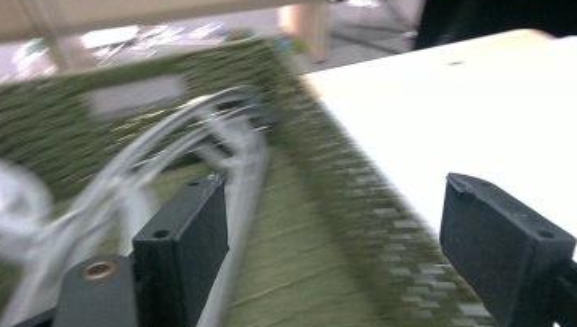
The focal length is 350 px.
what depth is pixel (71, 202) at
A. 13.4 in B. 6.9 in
A.
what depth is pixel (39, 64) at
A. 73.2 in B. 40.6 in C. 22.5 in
A.
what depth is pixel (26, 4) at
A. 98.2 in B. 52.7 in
B.
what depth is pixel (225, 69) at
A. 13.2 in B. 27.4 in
A.
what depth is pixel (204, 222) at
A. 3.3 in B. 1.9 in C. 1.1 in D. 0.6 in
A.
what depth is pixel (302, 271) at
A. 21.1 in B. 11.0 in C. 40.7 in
B.
